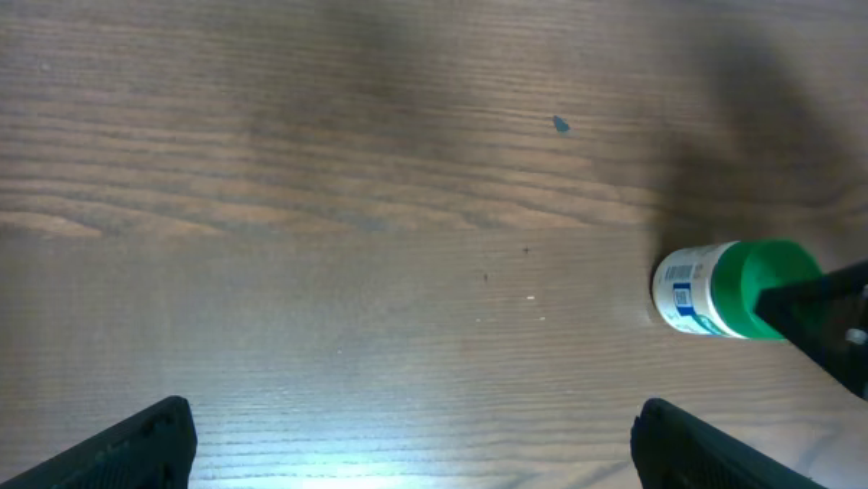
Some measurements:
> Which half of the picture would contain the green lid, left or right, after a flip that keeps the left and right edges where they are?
right
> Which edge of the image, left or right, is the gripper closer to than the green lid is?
left
